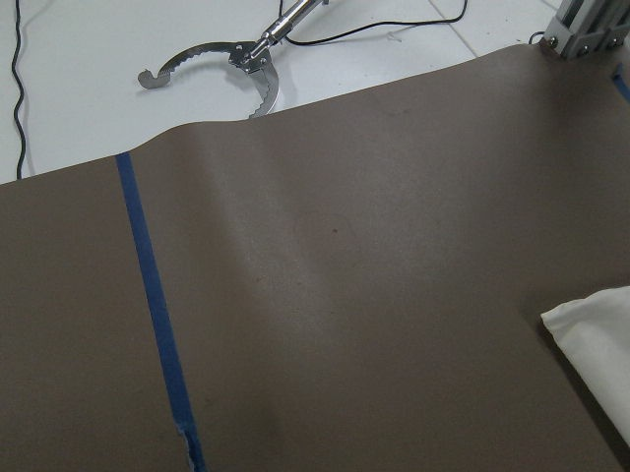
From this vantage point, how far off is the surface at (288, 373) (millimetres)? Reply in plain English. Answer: Seen from the camera, the surface at (288, 373) lies at a depth of 258 millimetres.
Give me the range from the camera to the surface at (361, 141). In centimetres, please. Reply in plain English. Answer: The z-distance from the camera to the surface at (361, 141) is 34.7 centimetres.
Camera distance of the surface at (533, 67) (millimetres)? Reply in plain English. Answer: Relative to the camera, the surface at (533, 67) sits at a depth of 391 millimetres.
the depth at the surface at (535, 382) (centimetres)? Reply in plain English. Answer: From the viewpoint of this photo, the surface at (535, 382) is 25.8 centimetres away.
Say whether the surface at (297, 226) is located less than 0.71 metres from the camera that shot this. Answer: Yes.
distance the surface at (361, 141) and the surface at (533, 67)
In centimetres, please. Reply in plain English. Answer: A string stretched from the surface at (361, 141) to the surface at (533, 67) would measure 17.4 centimetres.
